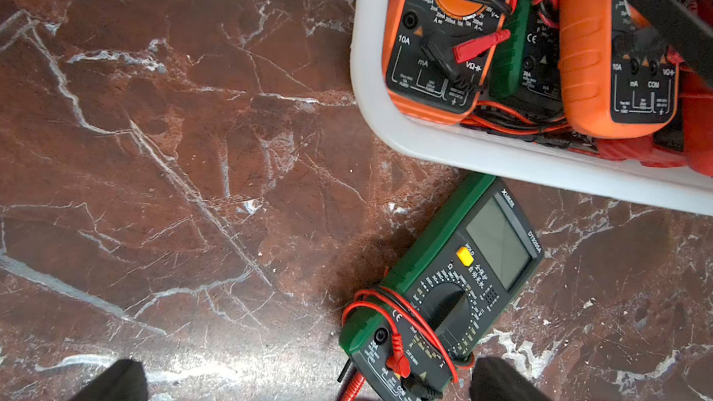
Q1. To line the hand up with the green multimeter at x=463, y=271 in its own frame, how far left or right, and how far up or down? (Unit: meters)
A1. 0.113 meters to the right and 0.077 meters down

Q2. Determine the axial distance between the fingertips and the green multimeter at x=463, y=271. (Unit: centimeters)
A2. around 13.0 centimeters

